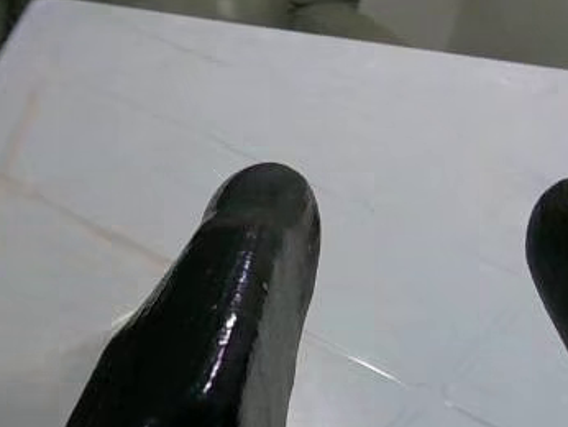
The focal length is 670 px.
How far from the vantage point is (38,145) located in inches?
15.01

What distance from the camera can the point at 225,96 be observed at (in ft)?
1.60

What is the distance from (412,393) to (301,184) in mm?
183

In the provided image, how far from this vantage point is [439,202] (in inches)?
15.68

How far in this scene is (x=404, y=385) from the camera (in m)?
0.26

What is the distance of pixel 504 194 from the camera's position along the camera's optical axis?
1.384 feet

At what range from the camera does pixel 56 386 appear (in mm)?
243

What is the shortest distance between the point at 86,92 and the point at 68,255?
0.18 metres

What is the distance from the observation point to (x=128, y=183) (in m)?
0.36

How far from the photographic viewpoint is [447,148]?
47.1 cm

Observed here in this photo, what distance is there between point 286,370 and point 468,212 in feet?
1.08

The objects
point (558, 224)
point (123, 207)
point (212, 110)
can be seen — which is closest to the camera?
point (558, 224)

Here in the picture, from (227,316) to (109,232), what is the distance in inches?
10.52

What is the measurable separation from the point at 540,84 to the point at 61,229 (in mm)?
597

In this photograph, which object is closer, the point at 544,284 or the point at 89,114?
the point at 544,284

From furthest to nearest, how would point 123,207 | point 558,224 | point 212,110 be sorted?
point 212,110
point 123,207
point 558,224

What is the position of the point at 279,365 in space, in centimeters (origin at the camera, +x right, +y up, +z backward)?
(0.0, -1.7, -7.7)

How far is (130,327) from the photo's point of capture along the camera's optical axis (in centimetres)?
6.9

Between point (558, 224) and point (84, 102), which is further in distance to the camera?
point (84, 102)

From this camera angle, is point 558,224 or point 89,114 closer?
point 558,224

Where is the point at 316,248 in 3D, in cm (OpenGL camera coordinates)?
(0.5, -0.5, -10.3)

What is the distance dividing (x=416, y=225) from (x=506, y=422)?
13.8cm

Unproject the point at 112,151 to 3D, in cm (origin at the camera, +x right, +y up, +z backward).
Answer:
(-9.5, 3.5, -38.7)
